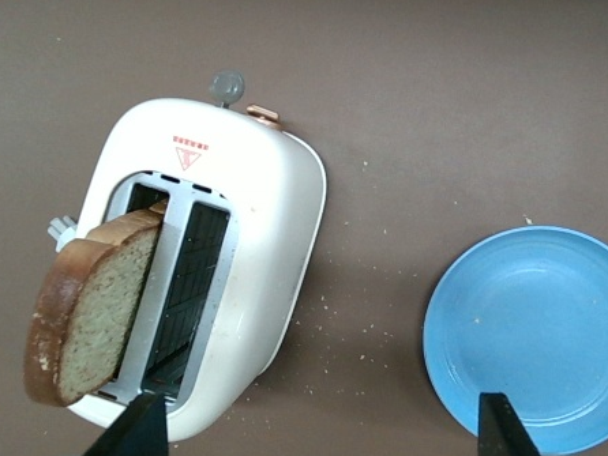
Is the gripper's left side, from the camera's view, the side facing the white toaster?
A) no B) yes
B)
If this image is rotated 90 degrees clockwise, would the white toaster end up above or below the gripper?
A) above B) below
A)
